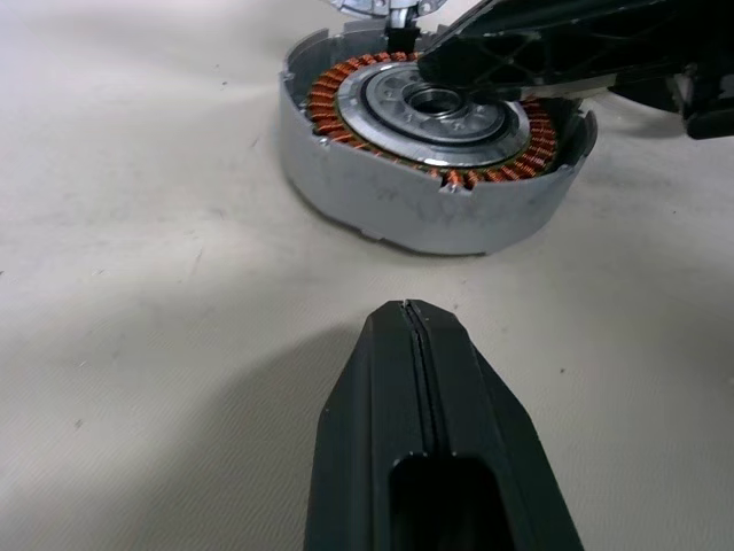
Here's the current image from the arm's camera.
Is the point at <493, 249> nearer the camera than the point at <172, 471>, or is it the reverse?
the point at <172, 471>
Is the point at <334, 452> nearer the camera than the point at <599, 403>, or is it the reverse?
the point at <334, 452>
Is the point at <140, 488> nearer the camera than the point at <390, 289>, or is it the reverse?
the point at <140, 488>
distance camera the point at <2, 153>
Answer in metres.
about 0.115 m
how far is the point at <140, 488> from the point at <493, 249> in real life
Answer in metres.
about 0.087 m
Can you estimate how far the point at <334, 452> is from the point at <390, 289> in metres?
about 0.048 m
